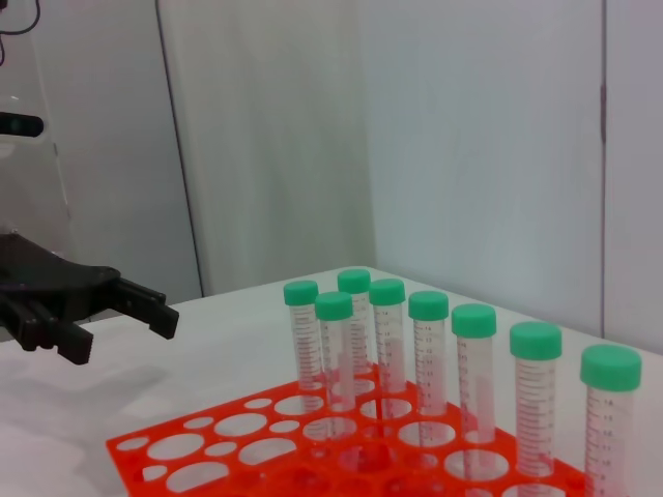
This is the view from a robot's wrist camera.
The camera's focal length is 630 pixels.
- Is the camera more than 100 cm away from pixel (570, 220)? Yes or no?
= No.
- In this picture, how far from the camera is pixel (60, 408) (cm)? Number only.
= 53.6
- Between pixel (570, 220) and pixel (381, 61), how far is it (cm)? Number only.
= 33.3
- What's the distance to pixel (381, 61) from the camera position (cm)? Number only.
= 79.2
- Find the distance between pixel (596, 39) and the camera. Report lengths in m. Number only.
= 0.531
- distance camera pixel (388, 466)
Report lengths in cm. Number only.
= 30.9
